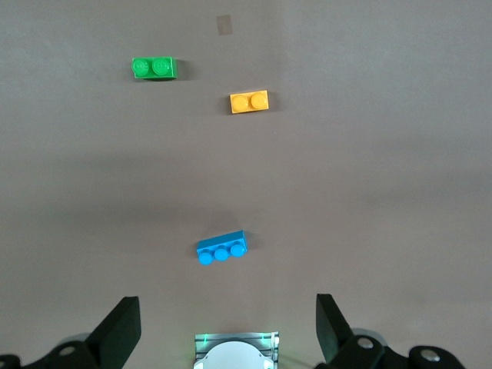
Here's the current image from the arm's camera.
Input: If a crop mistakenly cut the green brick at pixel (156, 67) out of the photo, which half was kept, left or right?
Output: Right
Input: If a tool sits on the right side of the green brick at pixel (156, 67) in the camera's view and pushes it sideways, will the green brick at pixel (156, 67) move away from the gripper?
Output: Yes
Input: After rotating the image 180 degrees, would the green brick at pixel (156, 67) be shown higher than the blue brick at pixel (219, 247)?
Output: No
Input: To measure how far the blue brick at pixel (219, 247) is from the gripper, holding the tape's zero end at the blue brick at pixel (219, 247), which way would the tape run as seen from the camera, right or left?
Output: Right
